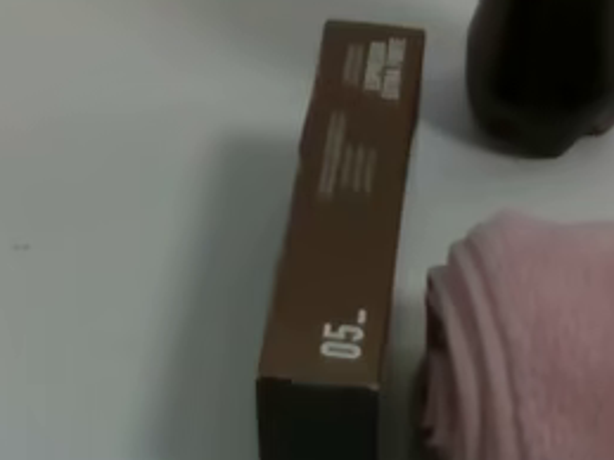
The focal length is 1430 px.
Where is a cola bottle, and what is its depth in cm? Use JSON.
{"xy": [558, 29], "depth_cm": 46.8}
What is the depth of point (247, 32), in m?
0.554
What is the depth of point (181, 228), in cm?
49.5
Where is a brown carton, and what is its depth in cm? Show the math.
Pixel: (330, 307)
Opposite edges: (280, 262), (391, 275)
Apparent size = sqrt((391 - 280)^2 + (275 - 262)^2) = 112 px
True size ≈ 3.1 cm
Depth = focal length * true size / apparent size = 1430 * 3.1 / 112 = 39.6 cm
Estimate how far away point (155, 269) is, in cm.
48.4
